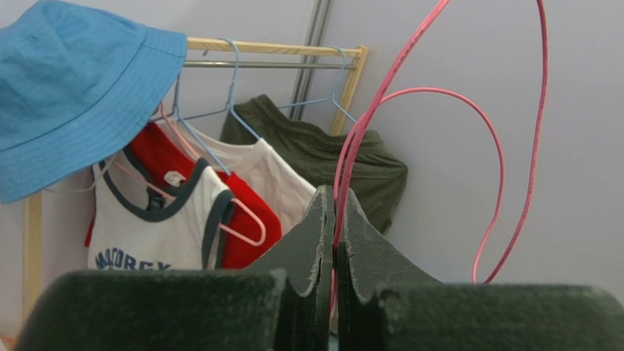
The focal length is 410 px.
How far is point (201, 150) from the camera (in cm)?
61.4
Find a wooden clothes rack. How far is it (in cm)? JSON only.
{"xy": [197, 43], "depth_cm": 55.2}
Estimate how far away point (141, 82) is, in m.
0.454
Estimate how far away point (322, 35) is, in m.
0.958
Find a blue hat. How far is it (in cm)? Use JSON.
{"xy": [58, 85], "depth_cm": 40.5}
